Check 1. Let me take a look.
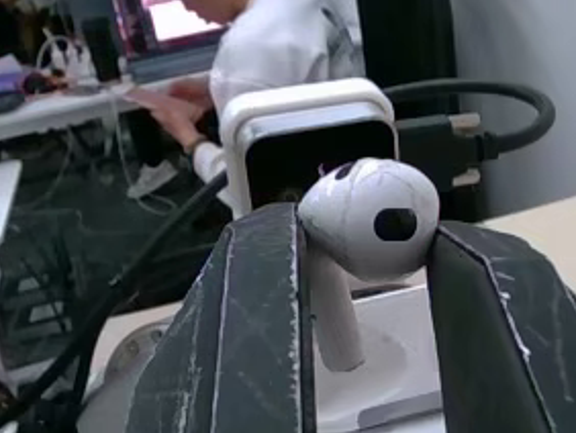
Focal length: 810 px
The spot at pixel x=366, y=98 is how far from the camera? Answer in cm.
20.9 centimeters
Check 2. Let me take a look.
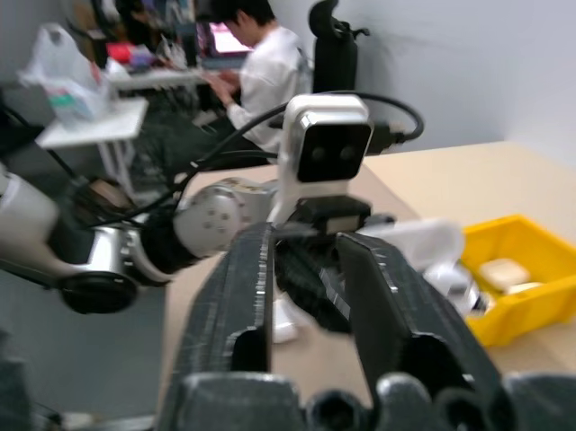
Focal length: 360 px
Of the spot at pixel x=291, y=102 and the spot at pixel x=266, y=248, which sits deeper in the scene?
The spot at pixel x=291, y=102
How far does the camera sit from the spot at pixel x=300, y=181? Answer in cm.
21.0 centimeters
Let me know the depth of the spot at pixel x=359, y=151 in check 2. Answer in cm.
20.8 centimeters
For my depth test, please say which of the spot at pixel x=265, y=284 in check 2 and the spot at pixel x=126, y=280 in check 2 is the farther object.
The spot at pixel x=126, y=280 in check 2
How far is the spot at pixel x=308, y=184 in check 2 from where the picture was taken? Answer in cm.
21.3 centimeters
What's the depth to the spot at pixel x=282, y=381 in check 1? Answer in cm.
6.4 centimeters
